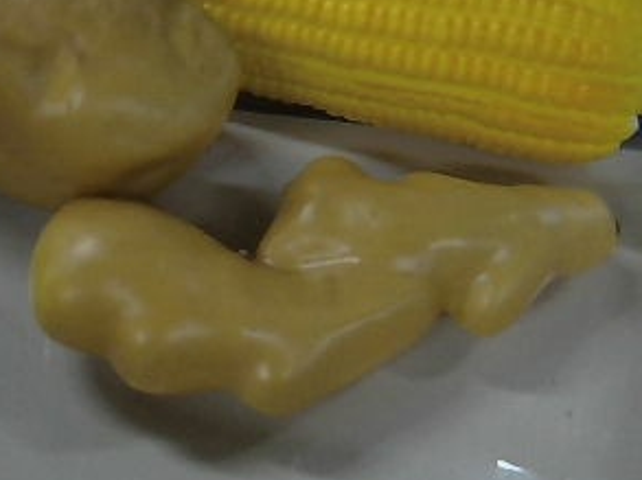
Input: Estimate how far the potato @ (27,44) lies from the spot at pixel (156,156) in the physical scene. Roughly is fine.
Output: Somewhere around 3 cm.
Input: Where along the depth axis is the spot at pixel (323,5), counting from the camera? Roughly is fine.
Output: It's roughly 23 cm from the lens.
Input: What's the distance from my viewpoint to the spot at pixel (382,364)? Roughly is fine.
Output: The camera is 24 cm from the spot at pixel (382,364).
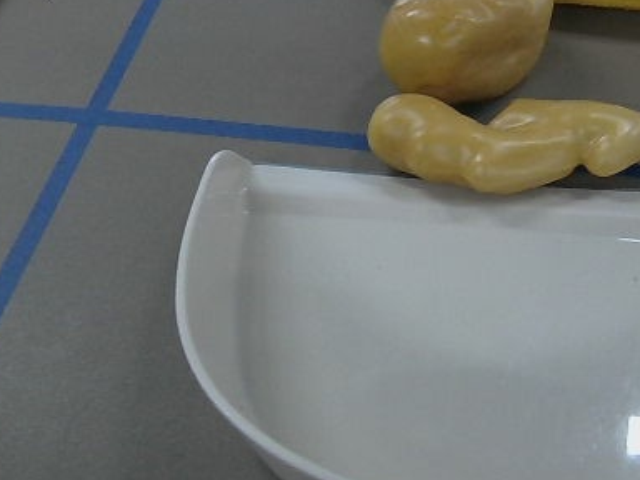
Input: Estimate how far the spot at pixel (465,344) lies from the ginger @ (514,137) in the physical scene. Roughly is fine.
Output: Somewhere around 9 cm.
Input: Where along the depth axis is the ginger @ (514,137), counting from the camera? Roughly is fine.
Output: It's roughly 31 cm from the lens.
Input: What's the distance from my viewpoint to the empty pan @ (514,354)? Roughly is fine.
Output: The camera is 28 cm from the empty pan @ (514,354).
